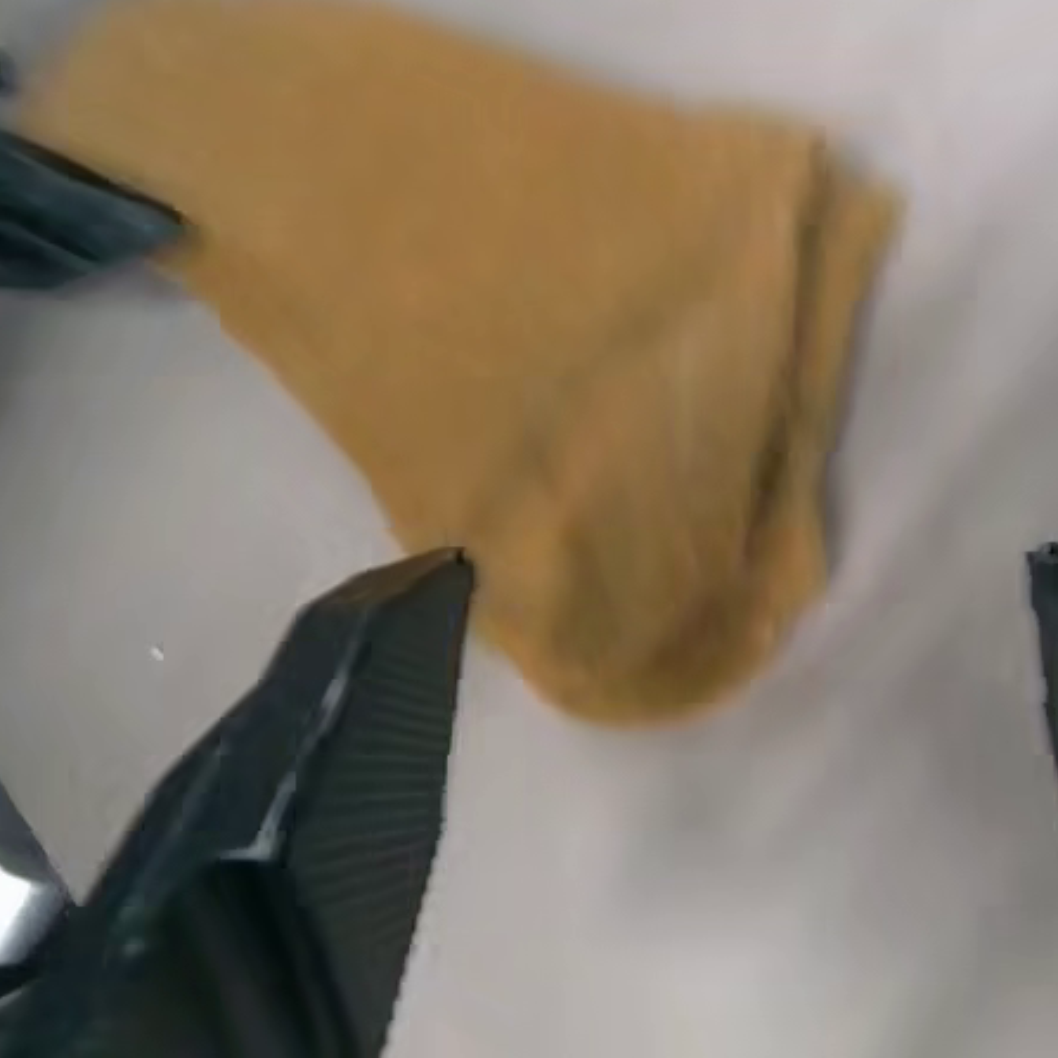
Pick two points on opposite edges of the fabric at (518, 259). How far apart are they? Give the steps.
Real size ≈ 8.9 cm
Edge pixels: (329, 431), (682, 112)
Apparent size = √((682 - 329)² + (431 - 112)²) = 476 px
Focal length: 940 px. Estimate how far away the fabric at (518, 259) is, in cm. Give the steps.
Depth = focal length · real size / apparent size = 940 · 8.9 / 476 = 17.6 cm
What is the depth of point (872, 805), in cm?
12.8
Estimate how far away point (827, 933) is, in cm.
12.6
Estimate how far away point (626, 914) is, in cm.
13.6
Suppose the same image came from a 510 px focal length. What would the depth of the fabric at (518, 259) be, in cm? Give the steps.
Depth = focal length · real size / apparent size = 510 · 8.9 / 476 = 9.5 cm
